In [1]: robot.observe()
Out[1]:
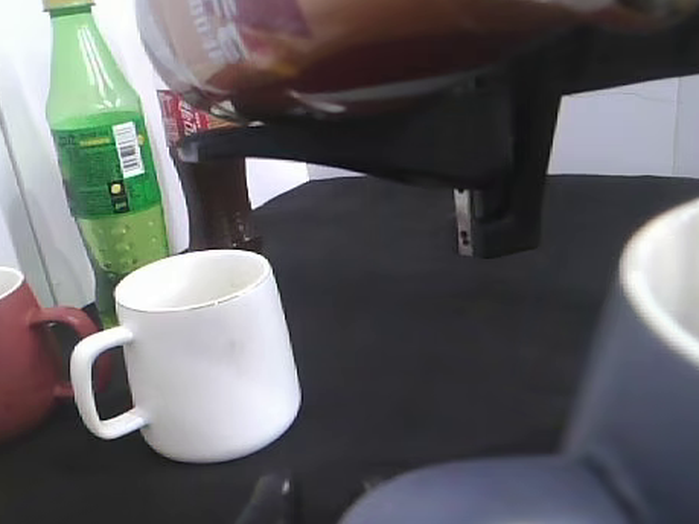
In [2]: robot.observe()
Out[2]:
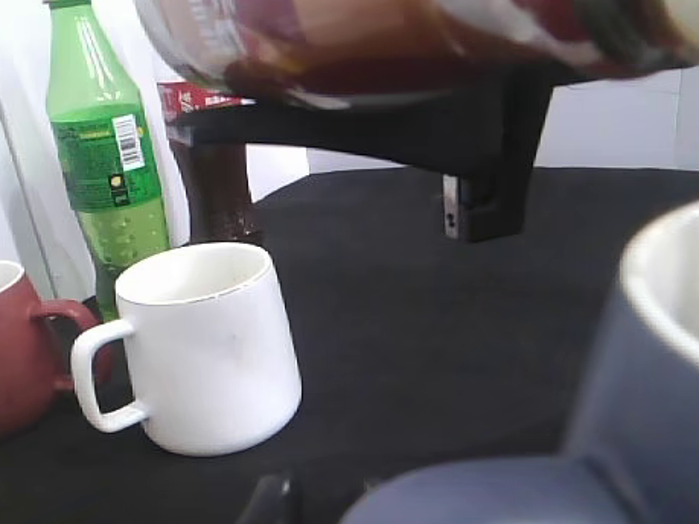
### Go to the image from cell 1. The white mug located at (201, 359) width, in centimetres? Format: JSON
{"value_cm": 11.1}

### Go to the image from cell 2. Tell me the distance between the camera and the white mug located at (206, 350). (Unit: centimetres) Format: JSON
{"value_cm": 36.2}

